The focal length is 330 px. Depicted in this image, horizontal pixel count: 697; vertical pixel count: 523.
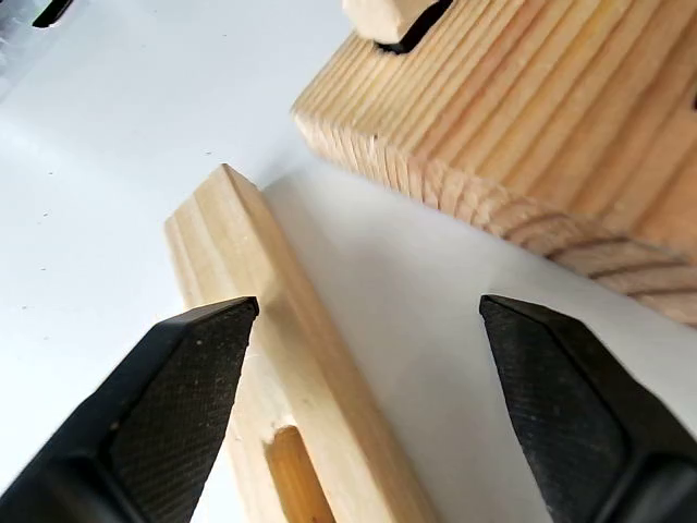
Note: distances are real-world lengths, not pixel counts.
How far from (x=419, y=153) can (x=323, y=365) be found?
0.235 ft

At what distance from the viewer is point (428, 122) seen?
0.353 feet

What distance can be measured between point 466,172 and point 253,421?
95mm

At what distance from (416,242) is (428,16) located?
8.7 centimetres

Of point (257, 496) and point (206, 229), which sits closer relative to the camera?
point (257, 496)

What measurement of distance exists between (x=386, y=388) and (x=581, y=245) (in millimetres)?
65

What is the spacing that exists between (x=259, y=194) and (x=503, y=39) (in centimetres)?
10.9

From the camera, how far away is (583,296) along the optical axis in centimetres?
9.2

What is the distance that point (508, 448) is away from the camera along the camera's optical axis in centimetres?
8.2

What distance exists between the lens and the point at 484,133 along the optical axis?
0.098m

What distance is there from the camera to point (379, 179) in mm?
129

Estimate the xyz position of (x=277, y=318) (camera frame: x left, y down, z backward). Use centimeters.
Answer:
(2.5, 1.1, -10.3)

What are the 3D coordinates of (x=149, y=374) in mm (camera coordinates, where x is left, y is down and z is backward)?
(36, 16, -57)

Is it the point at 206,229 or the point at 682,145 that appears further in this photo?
the point at 206,229

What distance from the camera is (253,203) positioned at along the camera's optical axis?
0.449ft

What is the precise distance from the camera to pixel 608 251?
8.1 cm

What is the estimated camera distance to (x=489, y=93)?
0.338ft

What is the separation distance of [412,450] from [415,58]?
13.2cm

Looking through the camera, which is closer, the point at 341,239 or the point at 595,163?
the point at 595,163

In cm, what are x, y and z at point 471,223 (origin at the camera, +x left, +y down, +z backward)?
(-3.8, -2.0, -11.1)

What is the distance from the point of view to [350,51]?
141 mm
